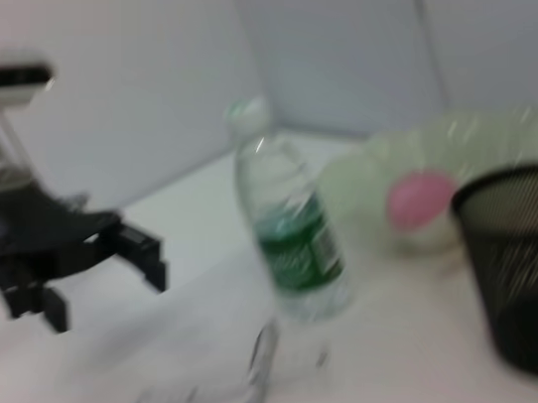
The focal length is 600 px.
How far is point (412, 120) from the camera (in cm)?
70.4
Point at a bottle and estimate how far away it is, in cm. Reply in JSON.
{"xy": [290, 228], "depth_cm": 43.4}
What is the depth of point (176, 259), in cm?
66.6
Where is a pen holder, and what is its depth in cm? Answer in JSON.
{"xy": [503, 258], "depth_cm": 31.0}
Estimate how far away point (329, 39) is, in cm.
76.9
